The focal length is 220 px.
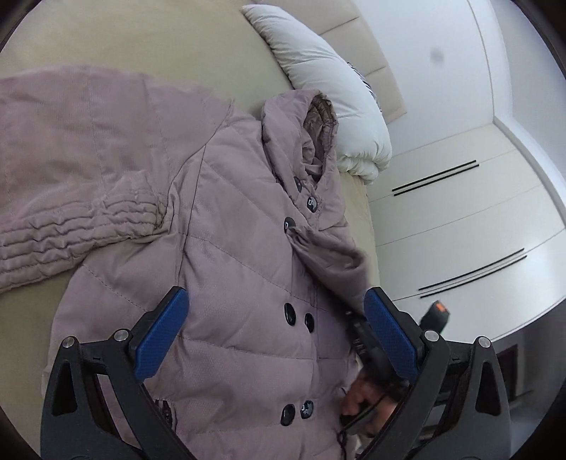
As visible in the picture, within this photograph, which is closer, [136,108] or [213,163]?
[136,108]

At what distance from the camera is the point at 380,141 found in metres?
0.64

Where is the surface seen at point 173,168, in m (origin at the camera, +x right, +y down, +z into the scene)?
(-0.083, -0.047, 0.156)

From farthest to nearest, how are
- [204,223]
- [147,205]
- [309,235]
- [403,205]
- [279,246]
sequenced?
[403,205], [309,235], [279,246], [204,223], [147,205]

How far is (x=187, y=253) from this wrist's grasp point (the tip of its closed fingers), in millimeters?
67

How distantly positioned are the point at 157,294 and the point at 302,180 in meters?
0.27

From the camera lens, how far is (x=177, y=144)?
0.16 m

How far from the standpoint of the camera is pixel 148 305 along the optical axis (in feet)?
0.35

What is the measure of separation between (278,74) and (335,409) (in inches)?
32.42

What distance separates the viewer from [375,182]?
2015 mm

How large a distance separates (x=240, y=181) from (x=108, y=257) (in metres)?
0.15

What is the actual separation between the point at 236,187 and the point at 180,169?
6.1 cm

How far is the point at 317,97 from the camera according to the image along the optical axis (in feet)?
1.32

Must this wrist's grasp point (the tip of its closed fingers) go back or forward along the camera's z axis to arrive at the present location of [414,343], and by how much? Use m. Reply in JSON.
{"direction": "back", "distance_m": 0.069}

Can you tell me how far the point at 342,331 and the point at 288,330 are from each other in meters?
0.16

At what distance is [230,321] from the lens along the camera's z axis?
0.15m

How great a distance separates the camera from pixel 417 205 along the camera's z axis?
1638 millimetres

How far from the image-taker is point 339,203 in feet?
1.32

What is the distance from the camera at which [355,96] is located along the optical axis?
57.3 cm

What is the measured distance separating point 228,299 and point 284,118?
290 millimetres

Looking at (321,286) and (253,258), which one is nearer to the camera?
(253,258)

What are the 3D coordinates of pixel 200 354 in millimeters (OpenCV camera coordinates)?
(-52, 85, 121)

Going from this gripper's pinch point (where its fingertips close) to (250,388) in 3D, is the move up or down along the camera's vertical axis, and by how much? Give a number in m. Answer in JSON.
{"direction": "down", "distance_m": 0.094}

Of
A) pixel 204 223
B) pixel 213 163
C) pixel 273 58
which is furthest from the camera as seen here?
pixel 273 58

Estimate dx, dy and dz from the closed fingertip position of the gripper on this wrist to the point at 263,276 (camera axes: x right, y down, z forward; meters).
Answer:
(-0.014, 0.011, 0.072)

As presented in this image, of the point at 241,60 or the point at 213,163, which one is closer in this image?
the point at 213,163

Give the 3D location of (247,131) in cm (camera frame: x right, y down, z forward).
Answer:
(-3.8, -12.2, 25.7)
